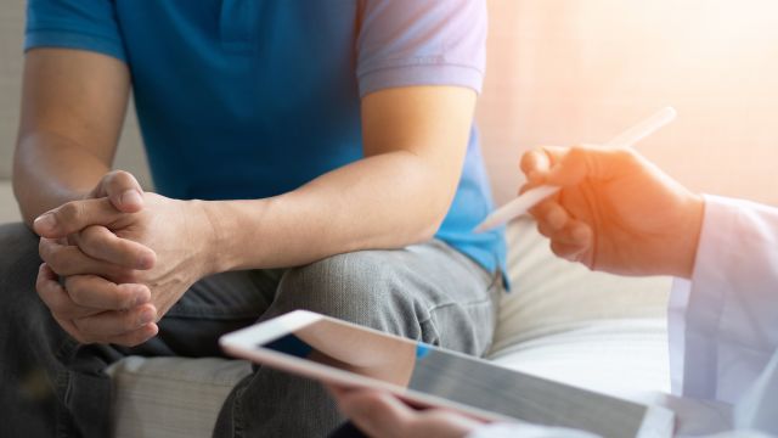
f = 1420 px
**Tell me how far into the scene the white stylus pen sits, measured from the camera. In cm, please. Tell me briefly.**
95 centimeters, roughly.

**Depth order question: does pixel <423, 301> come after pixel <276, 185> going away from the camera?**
No.

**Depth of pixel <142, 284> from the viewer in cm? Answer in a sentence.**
It's 96 centimeters away.

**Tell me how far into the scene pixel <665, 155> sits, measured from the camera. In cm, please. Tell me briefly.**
Estimated at 133 centimeters.

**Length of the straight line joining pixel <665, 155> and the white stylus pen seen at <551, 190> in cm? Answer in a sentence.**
My estimate is 41 centimeters.

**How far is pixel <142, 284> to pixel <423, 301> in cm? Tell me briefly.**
approx 20 centimeters

